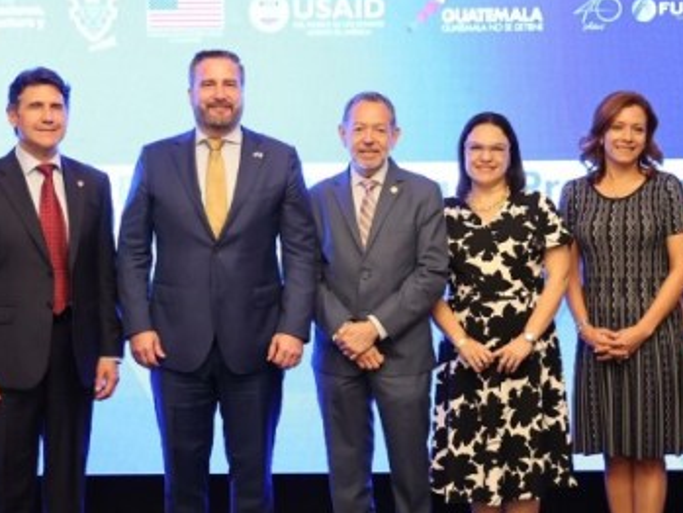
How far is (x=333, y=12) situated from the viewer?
4.57 metres

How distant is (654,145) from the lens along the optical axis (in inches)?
158

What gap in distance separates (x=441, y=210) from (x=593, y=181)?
1.66 feet

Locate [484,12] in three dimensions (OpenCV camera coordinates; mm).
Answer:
(505, -862, 4595)

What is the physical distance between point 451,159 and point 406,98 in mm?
268

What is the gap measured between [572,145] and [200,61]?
4.88 ft

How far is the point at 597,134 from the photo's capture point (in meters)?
3.97

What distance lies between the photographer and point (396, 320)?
381 centimetres

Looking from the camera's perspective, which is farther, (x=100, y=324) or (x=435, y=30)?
(x=435, y=30)

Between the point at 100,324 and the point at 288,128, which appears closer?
the point at 100,324

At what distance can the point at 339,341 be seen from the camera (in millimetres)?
3829

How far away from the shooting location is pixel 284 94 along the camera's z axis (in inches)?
180

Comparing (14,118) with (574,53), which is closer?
(14,118)

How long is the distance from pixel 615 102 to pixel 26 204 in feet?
5.81

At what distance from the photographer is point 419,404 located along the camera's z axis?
3906mm

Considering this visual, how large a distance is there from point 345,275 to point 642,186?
0.94 m

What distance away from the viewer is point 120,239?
384cm

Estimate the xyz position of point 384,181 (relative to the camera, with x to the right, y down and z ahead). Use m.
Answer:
(0.13, -0.23, 3.92)

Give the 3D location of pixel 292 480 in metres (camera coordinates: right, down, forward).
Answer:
(-0.18, 0.83, 4.76)

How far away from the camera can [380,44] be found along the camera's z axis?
15.0 ft

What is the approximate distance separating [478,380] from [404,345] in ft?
0.83
